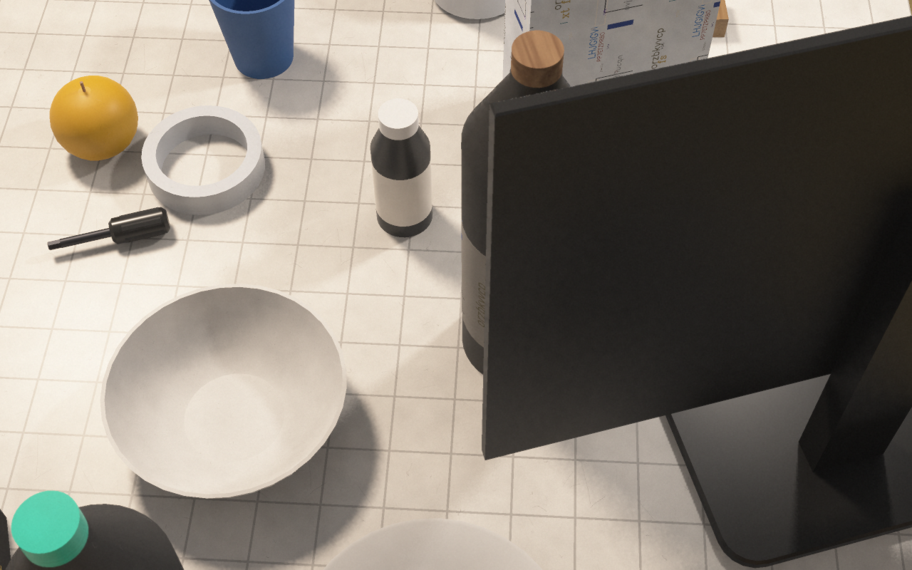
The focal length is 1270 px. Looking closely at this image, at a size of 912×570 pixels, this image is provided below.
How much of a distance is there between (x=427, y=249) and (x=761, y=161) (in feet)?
1.465

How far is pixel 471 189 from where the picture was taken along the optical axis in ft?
2.598

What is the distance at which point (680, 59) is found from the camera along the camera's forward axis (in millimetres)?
1053

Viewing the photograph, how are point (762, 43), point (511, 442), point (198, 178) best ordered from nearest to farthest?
1. point (511, 442)
2. point (198, 178)
3. point (762, 43)

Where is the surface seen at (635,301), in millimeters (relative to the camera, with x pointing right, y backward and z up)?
(98, -693, -9)

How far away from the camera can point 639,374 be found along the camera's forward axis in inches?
30.11

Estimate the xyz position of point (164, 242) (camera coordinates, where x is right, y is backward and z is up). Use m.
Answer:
(-0.237, -1.032, 0.035)

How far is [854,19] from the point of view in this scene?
3.838 ft

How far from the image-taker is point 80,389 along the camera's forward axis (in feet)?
3.134

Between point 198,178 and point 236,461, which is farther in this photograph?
point 198,178

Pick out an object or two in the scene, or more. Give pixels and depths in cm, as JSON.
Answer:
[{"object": "bowl", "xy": [223, 390], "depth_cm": 94.9}, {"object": "screwdriver", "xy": [123, 229], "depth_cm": 101.3}]

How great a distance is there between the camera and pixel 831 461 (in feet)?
2.934

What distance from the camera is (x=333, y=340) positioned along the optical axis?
0.918m

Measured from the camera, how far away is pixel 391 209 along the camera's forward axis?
1004mm

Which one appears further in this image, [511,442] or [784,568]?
[784,568]

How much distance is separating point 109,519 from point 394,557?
296mm

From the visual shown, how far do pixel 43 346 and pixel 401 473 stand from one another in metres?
0.299

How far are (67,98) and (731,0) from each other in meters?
0.605
